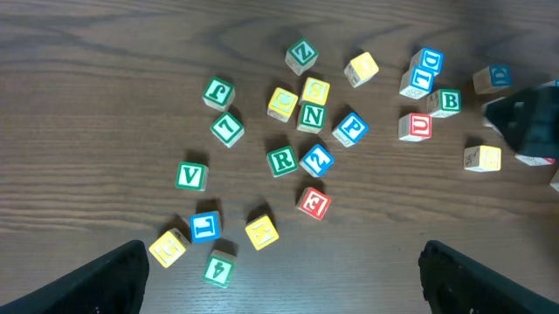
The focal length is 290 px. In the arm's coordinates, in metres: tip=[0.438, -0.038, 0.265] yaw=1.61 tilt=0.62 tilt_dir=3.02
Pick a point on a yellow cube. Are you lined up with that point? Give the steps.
Yellow cube: at (260, 230)
Spot straight below the gripper: (256, 218)
Offset right in the image ≈ 0.005 m
Offset up in the image ≈ -0.014 m
Image right, in the arm's axes = (cos(yaw), sin(yaw)) = (cos(1.61), sin(1.61)) = (-0.039, 0.999)
Image up, in the arm's axes = (-sin(yaw), cos(yaw)) = (-0.999, -0.039)
Move = offset right × image right + offset up × image up = 0.005 × (-0.039, 0.999) + (-0.014) × (-0.999, -0.039) = (0.014, 0.006) m
Target = tip + move = (0.438, -0.038) + (0.014, 0.006) = (0.452, -0.032) m
Length of the move = √(0.014² + 0.006²) = 0.015 m
Lined up (within 0.02 m)? 0.015 < 0.02, so yes
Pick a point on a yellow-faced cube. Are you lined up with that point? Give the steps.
Yellow-faced cube: at (282, 104)
Spot straight below the gripper: (256, 218)
Offset right in the image ≈ 0.028 m
Offset up in the image ≈ 0.139 m
Image right, in the arm's axes = (cos(yaw), sin(yaw)) = (cos(1.61), sin(1.61)) = (-0.039, 0.999)
Image up, in the arm's axes = (-sin(yaw), cos(yaw)) = (-0.999, -0.039)
Move = offset right × image right + offset up × image up = 0.028 × (-0.039, 0.999) + 0.139 × (-0.999, -0.039) = (-0.140, 0.023) m
Target = tip + move = (0.438, -0.038) + (-0.140, 0.023) = (0.298, -0.015) m
Length of the move = √((-0.140)² + 0.023²) = 0.142 m
Lined up (within 0.02 m)? 0.142 ≥ 0.02, so no
